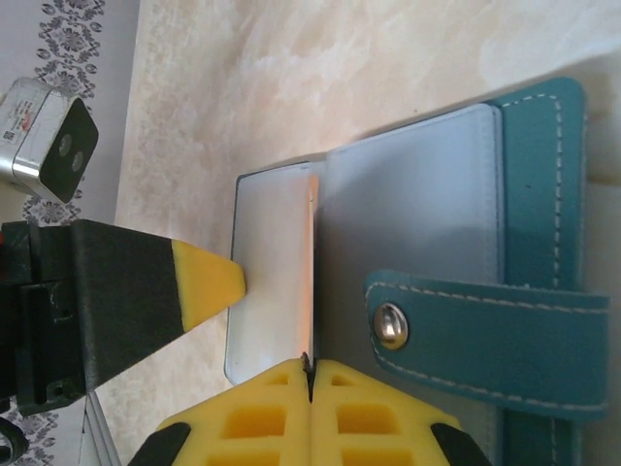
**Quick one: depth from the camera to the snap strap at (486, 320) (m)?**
0.073 m.

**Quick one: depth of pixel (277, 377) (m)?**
0.081 m.

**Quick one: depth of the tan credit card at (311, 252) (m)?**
0.133 m.

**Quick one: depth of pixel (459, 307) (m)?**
0.076 m.

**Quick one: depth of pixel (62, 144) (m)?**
0.151 m.

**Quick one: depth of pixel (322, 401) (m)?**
0.070 m.

